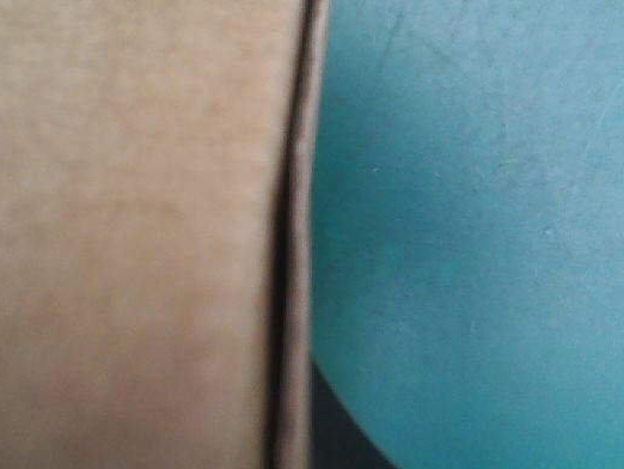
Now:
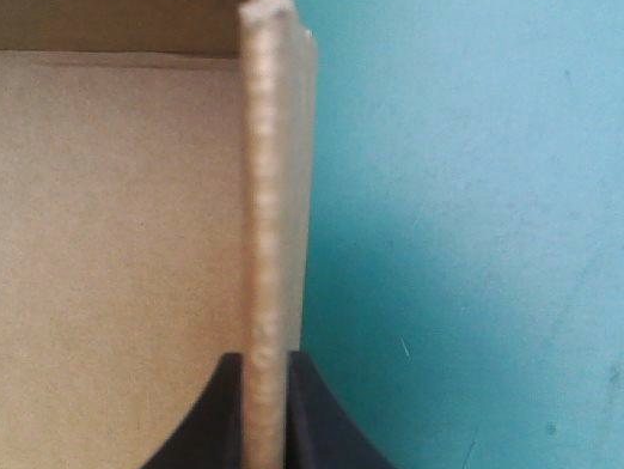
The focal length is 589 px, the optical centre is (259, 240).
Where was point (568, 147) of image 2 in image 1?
out of view
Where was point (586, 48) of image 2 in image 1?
out of view
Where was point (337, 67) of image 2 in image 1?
out of view
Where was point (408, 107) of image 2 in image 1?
out of view
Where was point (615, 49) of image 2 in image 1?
out of view
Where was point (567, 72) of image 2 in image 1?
out of view
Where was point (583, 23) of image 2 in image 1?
out of view
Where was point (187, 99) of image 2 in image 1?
out of view
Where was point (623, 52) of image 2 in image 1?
out of view
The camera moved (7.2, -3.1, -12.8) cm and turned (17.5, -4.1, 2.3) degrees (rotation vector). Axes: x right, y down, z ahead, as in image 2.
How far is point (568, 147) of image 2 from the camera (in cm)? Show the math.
In image 1: out of view, so can't triangulate
Depth by eye ≈ 28.9 cm
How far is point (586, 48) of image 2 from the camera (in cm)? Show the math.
In image 1: out of view, so can't triangulate
Depth by eye ≈ 28.9 cm
